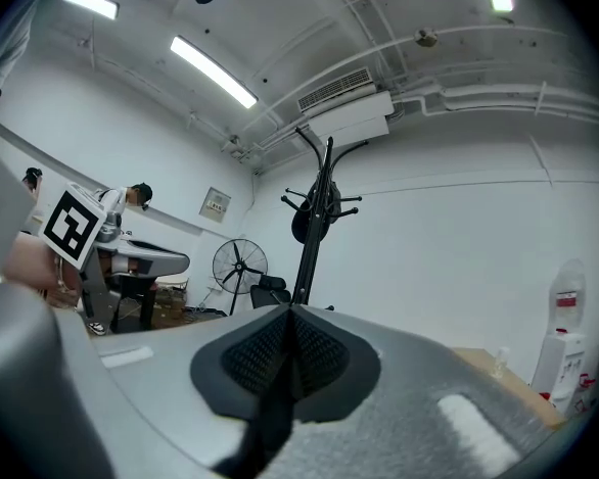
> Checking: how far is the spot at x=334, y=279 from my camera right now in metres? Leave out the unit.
1.52
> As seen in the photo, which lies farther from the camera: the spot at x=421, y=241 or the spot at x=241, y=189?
spot at x=241, y=189
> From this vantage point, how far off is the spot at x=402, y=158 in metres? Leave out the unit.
1.39
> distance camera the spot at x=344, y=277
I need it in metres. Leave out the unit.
1.46
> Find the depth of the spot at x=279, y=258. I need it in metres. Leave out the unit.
2.02
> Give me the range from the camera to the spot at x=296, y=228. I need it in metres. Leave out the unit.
0.54
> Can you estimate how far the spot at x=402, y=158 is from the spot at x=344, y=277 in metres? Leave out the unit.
1.41
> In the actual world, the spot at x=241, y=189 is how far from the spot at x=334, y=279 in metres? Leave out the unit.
2.33
